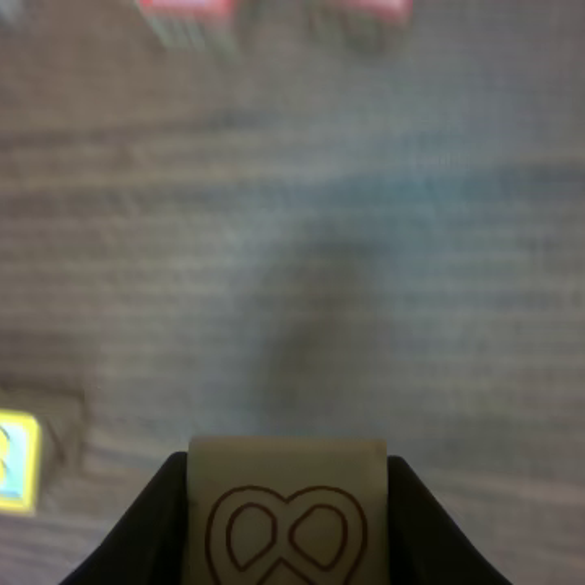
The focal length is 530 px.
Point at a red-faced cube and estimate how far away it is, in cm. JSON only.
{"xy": [358, 23], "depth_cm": 18.5}
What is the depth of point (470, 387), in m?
0.184
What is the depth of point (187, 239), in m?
0.189
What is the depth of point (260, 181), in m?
0.188
